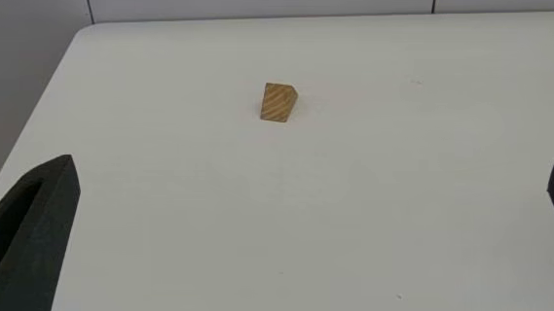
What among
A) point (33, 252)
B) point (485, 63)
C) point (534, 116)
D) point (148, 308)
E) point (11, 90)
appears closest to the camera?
point (33, 252)

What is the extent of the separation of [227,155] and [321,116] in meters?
0.102

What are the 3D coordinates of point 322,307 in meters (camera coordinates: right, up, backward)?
(0.030, -0.099, -0.400)

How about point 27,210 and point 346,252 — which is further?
point 346,252

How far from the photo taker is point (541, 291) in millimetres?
406

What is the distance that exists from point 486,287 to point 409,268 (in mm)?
51

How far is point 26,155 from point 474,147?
383mm

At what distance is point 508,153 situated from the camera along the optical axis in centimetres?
52.7

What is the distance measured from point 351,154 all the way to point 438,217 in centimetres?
9.9

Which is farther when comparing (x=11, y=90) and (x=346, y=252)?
(x=11, y=90)

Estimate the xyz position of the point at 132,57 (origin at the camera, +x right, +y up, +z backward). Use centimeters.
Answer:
(-15.3, 10.3, -67.7)

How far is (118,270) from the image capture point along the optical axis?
0.432 metres

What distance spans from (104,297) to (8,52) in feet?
1.565

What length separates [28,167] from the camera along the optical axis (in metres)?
0.520

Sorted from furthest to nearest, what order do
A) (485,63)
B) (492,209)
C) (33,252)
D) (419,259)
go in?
(485,63) > (492,209) > (419,259) > (33,252)

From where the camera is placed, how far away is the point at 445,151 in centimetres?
53.1

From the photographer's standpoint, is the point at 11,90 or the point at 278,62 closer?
the point at 278,62

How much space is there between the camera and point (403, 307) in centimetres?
39.9

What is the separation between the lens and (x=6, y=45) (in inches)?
30.39

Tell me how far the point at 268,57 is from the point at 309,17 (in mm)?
107

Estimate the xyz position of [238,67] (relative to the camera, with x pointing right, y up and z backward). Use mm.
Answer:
(-40, 90, -656)

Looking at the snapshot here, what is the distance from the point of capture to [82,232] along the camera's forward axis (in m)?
0.462

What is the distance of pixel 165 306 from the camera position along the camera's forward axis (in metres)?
0.405
